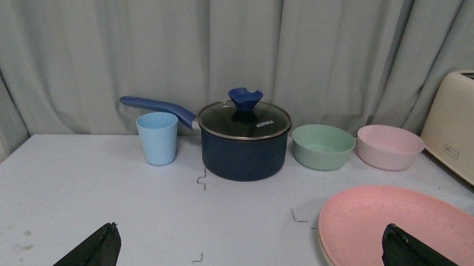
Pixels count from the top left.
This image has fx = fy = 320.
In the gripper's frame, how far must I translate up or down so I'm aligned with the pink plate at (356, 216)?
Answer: down: 245 mm
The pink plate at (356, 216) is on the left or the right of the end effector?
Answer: right
